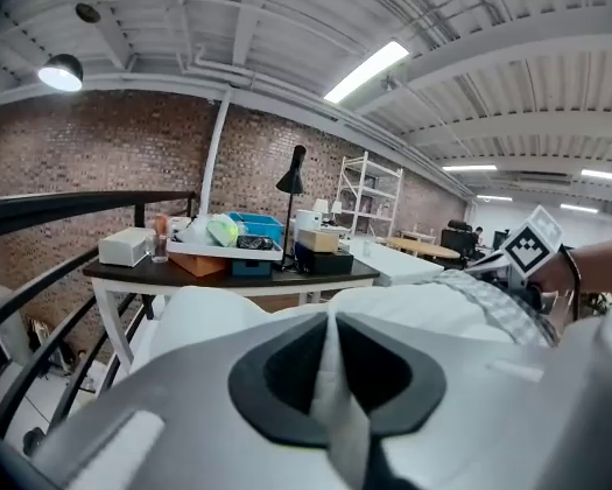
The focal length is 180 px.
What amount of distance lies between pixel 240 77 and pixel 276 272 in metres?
2.623

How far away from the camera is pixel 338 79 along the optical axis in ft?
6.291

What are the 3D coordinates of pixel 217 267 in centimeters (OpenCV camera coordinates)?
(-31.0, 8.2, 59.5)

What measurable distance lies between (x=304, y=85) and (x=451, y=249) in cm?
376.7

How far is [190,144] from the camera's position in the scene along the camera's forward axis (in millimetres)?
2096

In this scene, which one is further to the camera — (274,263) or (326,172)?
(326,172)

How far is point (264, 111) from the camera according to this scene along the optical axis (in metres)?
2.294

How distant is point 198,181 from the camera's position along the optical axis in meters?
2.291

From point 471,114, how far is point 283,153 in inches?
127.34

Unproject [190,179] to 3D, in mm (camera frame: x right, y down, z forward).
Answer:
(-1683, -907, 2235)

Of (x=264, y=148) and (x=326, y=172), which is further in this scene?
(x=326, y=172)

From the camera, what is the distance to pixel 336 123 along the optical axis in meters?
2.737

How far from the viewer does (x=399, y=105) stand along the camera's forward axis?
2161mm

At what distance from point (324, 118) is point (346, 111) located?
1.801 feet

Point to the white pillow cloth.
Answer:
(324, 382)

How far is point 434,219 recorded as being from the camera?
14.888ft

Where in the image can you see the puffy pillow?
[210, 306]

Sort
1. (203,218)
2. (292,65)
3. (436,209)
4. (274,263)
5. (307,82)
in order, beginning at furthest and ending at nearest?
(436,209), (307,82), (292,65), (274,263), (203,218)

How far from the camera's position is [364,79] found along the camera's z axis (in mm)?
1245
